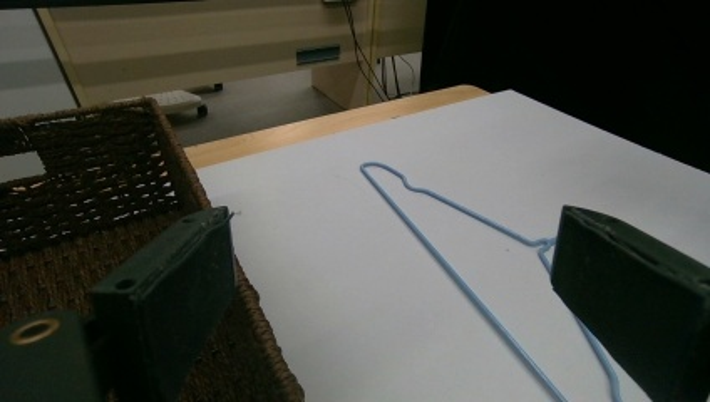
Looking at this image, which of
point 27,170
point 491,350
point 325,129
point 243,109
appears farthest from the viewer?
point 243,109

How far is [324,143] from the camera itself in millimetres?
502

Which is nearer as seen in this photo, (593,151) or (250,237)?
(250,237)

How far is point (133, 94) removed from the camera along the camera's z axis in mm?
1254

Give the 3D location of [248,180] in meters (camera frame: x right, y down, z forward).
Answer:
(-0.125, -0.025, 0.426)

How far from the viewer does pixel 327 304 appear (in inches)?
11.70

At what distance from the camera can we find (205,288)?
0.078 m

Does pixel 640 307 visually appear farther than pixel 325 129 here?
No

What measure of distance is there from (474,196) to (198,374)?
0.327 meters

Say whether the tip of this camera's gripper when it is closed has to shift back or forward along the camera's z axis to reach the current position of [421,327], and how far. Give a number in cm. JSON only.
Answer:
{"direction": "forward", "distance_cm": 17.1}

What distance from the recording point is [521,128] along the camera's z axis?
22.50 inches

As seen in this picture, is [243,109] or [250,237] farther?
[243,109]

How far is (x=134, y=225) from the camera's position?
34.9cm

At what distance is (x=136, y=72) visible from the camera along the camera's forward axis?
1.221m

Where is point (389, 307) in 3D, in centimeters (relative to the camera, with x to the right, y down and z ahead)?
(2.8, 8.7, 29.7)

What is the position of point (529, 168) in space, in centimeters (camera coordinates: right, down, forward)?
(23.2, -4.4, 48.0)

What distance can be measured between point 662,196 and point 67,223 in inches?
25.41

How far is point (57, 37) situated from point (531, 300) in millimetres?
1389

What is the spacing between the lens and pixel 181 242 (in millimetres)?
74

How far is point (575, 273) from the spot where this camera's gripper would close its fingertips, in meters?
0.052

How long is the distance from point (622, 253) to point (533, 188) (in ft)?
1.337

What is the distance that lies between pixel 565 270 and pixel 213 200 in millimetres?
368

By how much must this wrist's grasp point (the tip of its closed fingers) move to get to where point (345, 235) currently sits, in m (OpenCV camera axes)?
(-0.019, 0.026, 0.248)

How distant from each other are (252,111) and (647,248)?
193.5 centimetres

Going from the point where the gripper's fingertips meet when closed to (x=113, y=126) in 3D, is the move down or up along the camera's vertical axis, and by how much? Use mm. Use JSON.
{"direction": "up", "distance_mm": 71}

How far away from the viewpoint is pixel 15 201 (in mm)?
296

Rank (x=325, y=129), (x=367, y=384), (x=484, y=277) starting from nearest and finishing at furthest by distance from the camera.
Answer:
(x=367, y=384)
(x=484, y=277)
(x=325, y=129)
